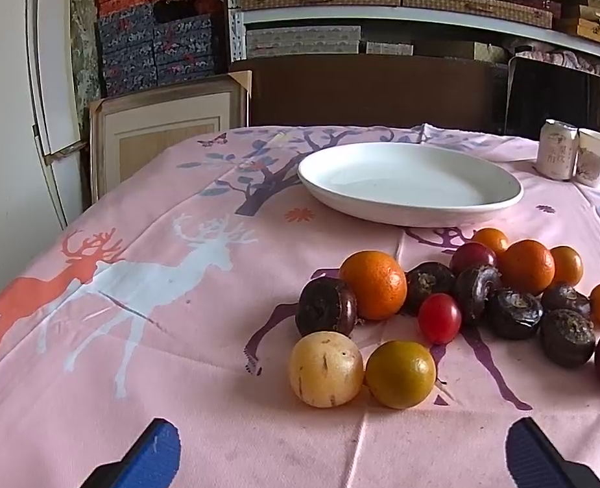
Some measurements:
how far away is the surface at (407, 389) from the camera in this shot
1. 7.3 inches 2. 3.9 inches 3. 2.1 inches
1.
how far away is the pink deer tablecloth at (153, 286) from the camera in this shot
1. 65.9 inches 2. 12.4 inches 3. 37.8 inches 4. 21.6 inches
2.
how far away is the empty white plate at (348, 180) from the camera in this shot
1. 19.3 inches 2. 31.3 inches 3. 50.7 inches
1.
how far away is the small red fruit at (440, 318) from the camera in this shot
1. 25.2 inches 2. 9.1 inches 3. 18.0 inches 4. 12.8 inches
2.
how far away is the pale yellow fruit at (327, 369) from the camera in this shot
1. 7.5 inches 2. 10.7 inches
1.
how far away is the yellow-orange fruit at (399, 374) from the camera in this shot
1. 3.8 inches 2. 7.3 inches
2.
